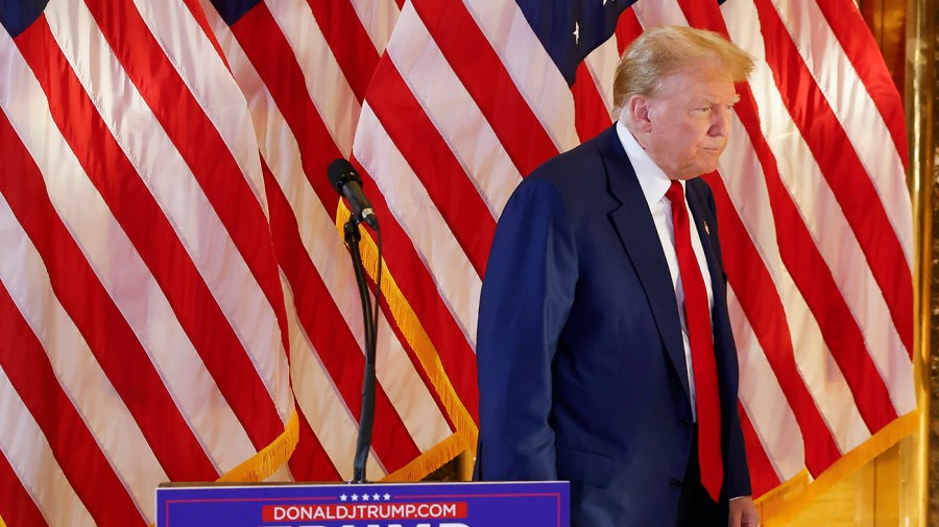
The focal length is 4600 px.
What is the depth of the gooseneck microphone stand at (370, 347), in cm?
624.0
